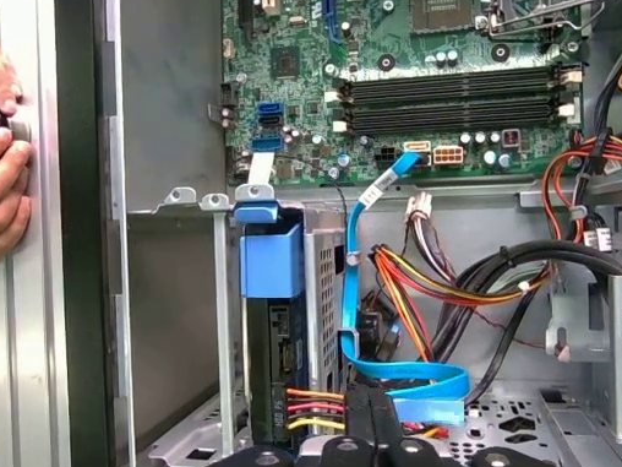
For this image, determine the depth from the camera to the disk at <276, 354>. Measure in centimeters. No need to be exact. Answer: ~21 centimeters
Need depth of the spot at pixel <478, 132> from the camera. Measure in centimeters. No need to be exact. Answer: ~30 centimeters
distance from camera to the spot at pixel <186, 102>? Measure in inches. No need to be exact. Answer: ~12 inches
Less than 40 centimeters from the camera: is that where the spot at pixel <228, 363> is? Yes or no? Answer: yes
